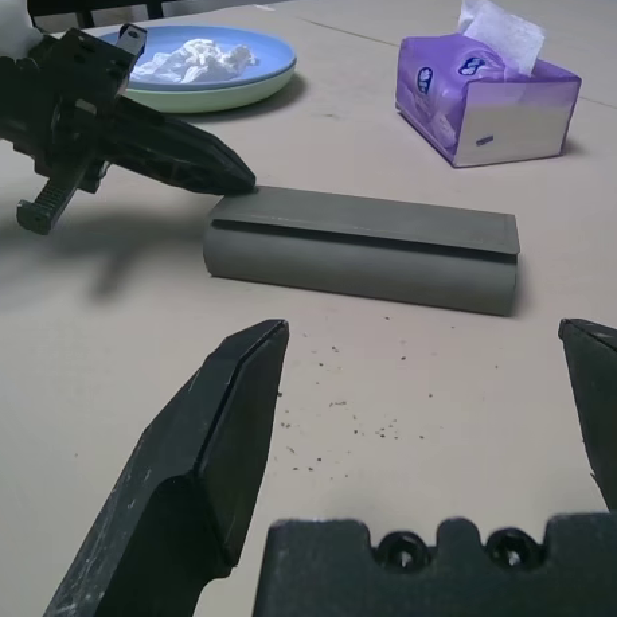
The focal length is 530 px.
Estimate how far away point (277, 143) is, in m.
0.405
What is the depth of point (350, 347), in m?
0.233
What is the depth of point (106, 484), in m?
0.173
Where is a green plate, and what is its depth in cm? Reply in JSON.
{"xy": [235, 96], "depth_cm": 43.9}
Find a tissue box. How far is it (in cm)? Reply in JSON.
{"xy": [480, 116], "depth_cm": 37.0}
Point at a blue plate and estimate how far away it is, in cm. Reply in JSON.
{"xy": [157, 42], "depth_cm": 54.1}
